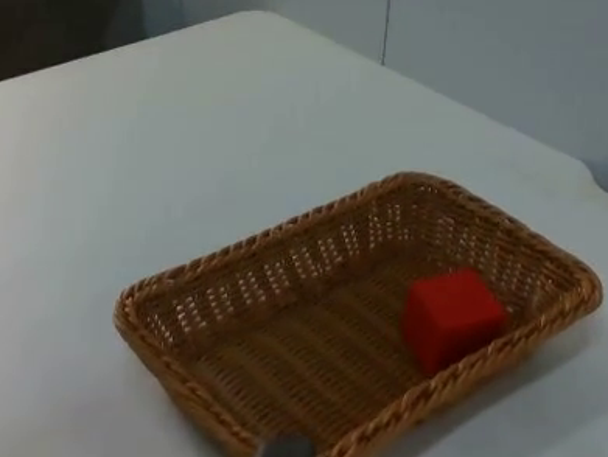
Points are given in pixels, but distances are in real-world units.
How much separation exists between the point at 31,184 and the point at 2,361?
23.5cm

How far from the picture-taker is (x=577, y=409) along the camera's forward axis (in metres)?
0.64

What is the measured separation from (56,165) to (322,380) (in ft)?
1.21

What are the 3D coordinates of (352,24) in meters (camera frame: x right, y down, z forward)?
(0.056, -0.239, 1.112)

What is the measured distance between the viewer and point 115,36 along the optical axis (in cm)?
156.2

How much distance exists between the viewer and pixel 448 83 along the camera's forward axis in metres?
1.02

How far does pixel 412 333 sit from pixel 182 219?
24.8 centimetres

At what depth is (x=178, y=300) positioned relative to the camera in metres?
0.64

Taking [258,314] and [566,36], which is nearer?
[258,314]

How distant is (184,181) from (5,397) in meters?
0.30

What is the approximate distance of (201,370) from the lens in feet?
2.08

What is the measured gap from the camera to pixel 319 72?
106.9 cm

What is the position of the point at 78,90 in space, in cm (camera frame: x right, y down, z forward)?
(-23.7, -14.5, 99.7)

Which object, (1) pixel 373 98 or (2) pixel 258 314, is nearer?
(2) pixel 258 314

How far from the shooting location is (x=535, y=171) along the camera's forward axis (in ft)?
2.97

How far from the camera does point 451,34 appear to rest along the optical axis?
1.00 metres

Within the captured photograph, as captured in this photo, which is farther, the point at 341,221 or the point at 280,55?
the point at 280,55
